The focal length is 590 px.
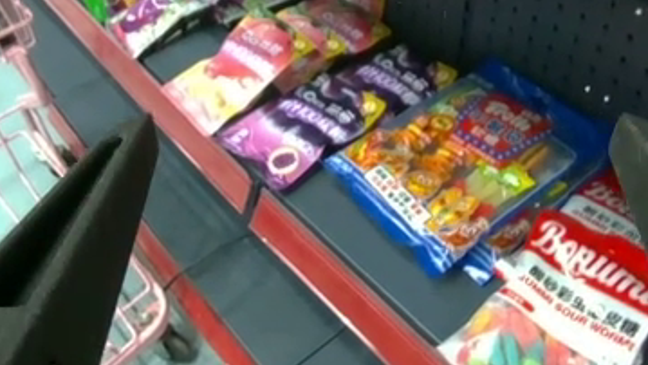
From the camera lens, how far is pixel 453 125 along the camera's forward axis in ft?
1.908

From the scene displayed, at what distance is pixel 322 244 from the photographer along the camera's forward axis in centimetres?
54.0

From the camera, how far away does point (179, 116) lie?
68.3 centimetres

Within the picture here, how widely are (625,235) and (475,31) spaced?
0.285 meters

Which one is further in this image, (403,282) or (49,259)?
(403,282)

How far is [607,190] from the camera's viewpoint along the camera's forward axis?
1.808 feet

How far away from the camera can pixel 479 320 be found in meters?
0.464

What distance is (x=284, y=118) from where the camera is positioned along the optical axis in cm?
63.6

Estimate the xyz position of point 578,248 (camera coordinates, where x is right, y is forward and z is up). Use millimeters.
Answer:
(204, 476, -53)

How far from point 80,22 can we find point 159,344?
0.541m

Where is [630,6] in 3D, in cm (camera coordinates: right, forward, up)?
(26.9, 50.8, 15.4)

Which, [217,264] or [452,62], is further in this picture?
[217,264]

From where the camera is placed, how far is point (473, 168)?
1.781 ft

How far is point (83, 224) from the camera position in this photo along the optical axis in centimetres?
9.1

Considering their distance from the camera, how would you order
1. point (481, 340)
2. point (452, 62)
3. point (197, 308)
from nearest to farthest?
point (481, 340), point (452, 62), point (197, 308)

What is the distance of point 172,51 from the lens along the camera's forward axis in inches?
30.15

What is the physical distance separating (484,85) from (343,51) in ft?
0.582

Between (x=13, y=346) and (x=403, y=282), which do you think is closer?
(x=13, y=346)

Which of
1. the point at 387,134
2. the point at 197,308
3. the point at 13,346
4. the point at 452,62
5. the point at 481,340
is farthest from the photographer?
the point at 197,308

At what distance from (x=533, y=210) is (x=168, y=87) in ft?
1.425

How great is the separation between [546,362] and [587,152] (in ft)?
0.723

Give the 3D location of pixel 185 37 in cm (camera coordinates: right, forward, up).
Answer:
(-18.2, 78.6, 19.2)

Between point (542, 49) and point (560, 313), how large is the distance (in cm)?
28.5
